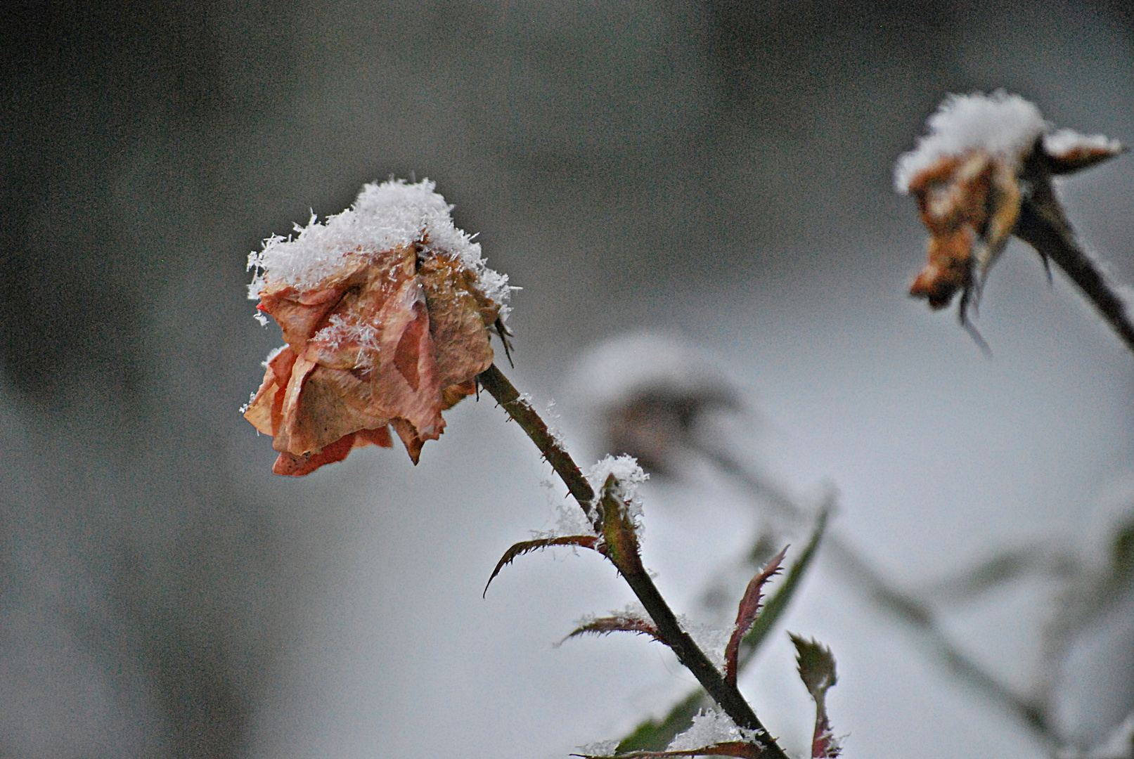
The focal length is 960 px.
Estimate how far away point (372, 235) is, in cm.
16.6
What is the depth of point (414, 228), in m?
0.166
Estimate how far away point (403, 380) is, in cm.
15.9
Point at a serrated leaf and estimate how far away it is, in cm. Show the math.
Position in the image: (784, 592)
Edge pixels: (739, 667), (830, 507)
Size in pixels = sqrt((830 - 739)**2 + (667 - 507)**2) = 184 px
True size ~ 3.8 cm
Distance from the camera = focal length * true size / size in pixels = 960 * 3.8 / 184 = 19.8 cm
